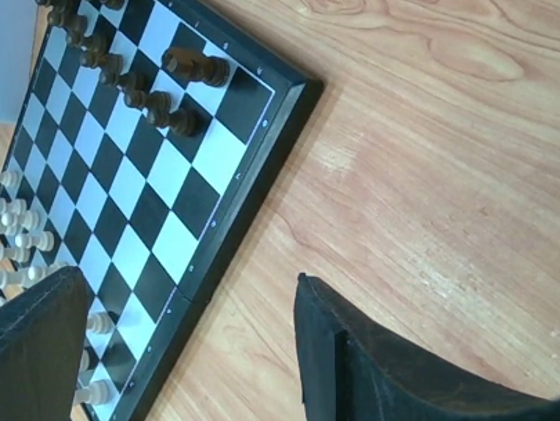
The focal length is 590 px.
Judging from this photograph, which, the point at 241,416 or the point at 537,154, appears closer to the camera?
the point at 537,154

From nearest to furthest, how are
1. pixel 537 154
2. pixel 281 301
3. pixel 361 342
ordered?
pixel 361 342
pixel 537 154
pixel 281 301

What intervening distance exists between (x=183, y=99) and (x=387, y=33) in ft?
0.423

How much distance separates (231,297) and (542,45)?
19.8 cm

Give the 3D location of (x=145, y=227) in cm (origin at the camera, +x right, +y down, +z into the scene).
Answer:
(-8.5, 1.1, 36.9)

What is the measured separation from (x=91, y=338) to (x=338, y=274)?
0.206 metres

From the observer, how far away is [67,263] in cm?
43.3

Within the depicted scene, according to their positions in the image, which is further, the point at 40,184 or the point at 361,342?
the point at 40,184

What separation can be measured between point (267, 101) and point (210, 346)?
0.147m

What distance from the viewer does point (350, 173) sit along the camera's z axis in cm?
28.8

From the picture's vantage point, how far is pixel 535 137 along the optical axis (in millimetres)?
234

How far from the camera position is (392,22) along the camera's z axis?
10.90 inches

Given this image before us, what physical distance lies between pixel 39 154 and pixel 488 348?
0.377m

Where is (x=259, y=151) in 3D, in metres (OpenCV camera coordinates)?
(-0.012, -0.030, 0.308)

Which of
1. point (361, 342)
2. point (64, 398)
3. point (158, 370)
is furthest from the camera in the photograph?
point (158, 370)

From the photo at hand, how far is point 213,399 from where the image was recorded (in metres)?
0.345

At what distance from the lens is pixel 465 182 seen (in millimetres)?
251

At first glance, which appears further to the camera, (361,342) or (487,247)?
(487,247)

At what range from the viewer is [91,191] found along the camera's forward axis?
413mm

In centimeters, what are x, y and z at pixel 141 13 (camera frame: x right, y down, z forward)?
(-9.1, -12.9, 38.1)

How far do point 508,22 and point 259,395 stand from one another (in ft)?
0.705

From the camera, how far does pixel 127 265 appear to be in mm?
380

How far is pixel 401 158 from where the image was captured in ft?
0.887
